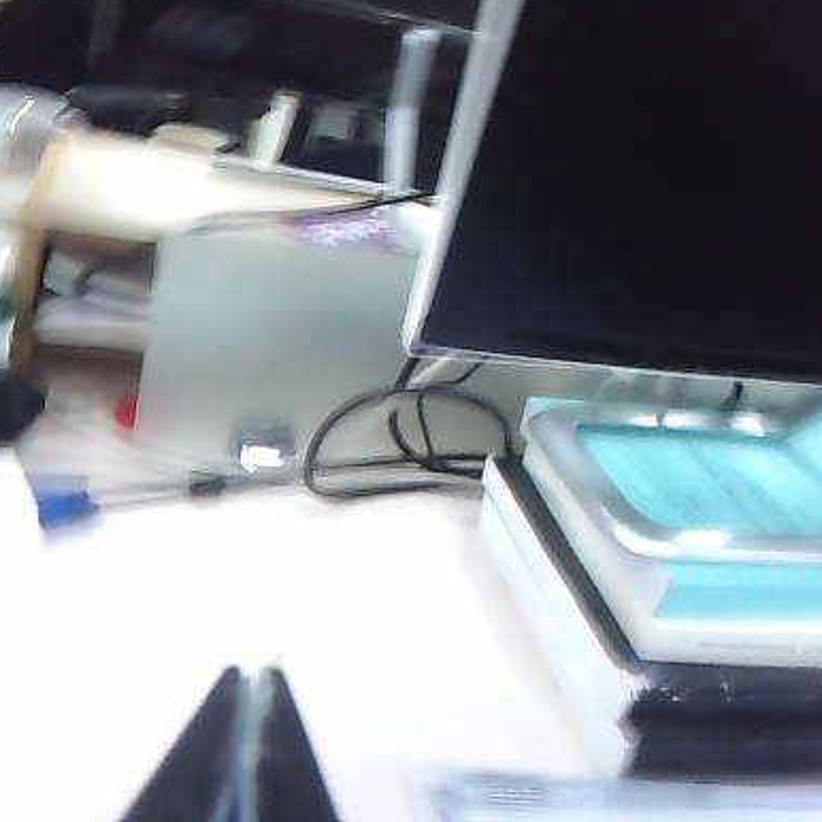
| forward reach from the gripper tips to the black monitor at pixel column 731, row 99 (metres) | 0.360 |
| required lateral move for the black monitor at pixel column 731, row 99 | right |
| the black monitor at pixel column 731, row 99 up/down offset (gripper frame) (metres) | 0.046 down |
